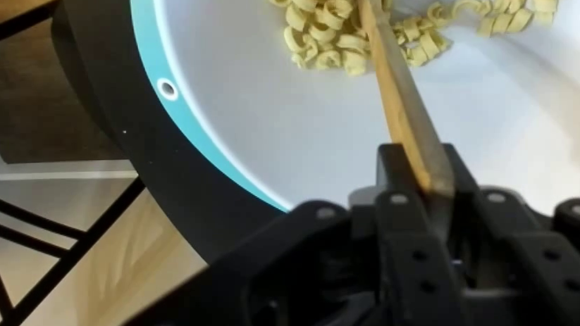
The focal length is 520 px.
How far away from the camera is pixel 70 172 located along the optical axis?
1861 mm

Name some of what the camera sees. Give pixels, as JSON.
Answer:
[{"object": "wooden spoon", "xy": [399, 86]}]

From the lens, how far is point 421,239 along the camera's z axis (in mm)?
103

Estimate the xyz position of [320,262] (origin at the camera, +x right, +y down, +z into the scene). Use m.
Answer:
(0.007, 0.022, 0.118)

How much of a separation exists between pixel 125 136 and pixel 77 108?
1.271 metres

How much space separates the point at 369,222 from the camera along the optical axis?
0.409 feet

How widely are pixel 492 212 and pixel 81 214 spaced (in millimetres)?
1678

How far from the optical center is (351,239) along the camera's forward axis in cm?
12.2

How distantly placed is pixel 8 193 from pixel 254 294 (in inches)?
78.89

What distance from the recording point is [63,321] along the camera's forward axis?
1220 mm

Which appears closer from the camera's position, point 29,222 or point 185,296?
point 185,296

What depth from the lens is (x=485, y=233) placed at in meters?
0.117

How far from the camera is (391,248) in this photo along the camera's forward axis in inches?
3.96

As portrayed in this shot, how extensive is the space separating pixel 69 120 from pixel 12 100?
0.701ft

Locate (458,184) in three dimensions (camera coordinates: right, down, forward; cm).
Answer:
(4.5, 0.6, 13.7)

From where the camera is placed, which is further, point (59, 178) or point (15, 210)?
point (59, 178)

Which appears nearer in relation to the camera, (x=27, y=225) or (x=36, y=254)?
(x=27, y=225)

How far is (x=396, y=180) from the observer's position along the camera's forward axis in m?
0.144
